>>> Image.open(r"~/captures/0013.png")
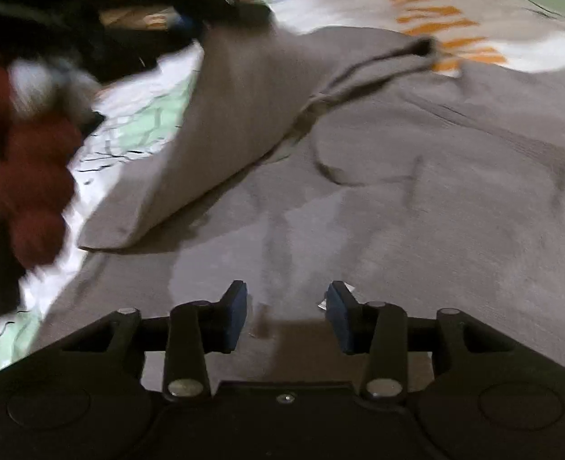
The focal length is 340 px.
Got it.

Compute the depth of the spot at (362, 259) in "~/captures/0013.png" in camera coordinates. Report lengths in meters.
0.178 m
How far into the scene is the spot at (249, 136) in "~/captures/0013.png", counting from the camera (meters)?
0.257 m
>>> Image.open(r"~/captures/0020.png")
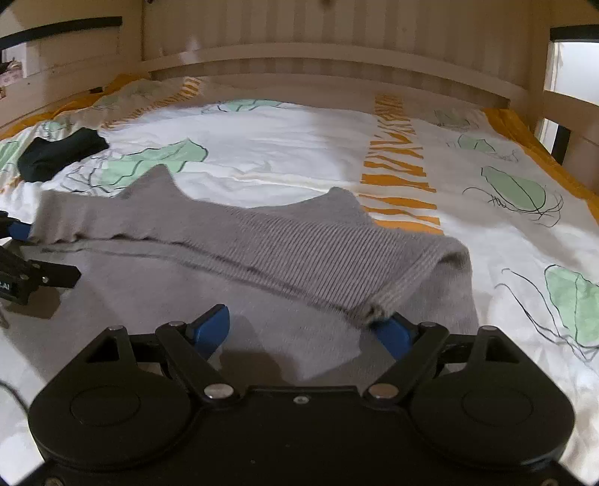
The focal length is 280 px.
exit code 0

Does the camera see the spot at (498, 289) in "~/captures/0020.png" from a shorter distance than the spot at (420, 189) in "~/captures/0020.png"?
yes
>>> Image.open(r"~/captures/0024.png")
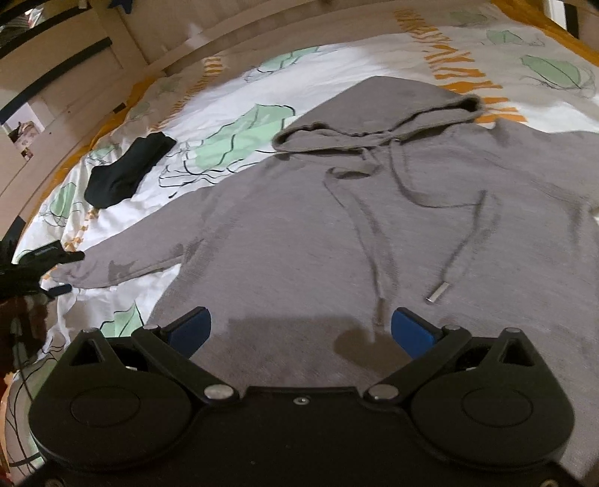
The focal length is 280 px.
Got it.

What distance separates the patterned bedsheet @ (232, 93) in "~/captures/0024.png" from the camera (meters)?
0.670 m
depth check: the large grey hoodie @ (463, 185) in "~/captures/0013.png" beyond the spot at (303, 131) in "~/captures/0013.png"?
no
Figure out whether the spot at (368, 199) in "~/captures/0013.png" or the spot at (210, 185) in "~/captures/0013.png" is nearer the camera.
the spot at (368, 199) in "~/captures/0013.png"
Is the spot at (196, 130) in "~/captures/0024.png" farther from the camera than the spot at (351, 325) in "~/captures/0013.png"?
yes
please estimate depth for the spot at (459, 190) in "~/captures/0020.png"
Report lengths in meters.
0.355 m
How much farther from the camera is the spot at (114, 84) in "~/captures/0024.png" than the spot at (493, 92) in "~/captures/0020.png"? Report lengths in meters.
0.185 m
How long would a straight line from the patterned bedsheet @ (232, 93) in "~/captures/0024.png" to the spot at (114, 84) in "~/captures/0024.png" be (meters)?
0.891 m
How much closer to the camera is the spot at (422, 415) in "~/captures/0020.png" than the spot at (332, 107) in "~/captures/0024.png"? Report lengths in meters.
0.352 m
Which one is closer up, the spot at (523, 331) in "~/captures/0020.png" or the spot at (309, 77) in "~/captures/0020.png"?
the spot at (523, 331) in "~/captures/0020.png"
